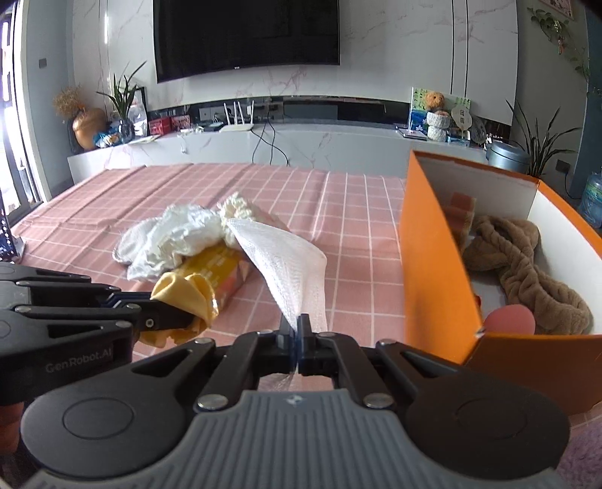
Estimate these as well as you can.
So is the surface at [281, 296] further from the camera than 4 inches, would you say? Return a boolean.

true

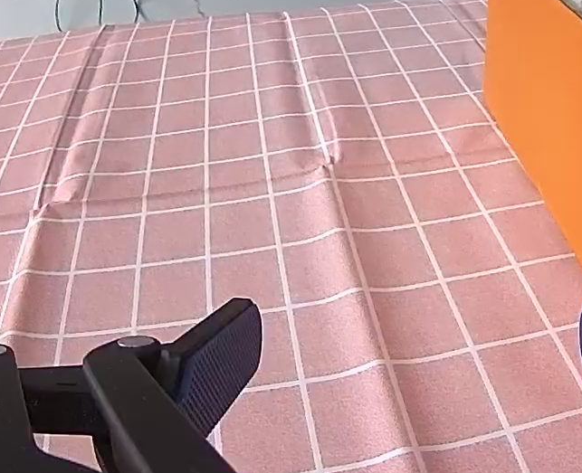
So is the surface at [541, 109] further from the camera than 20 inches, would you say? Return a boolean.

false

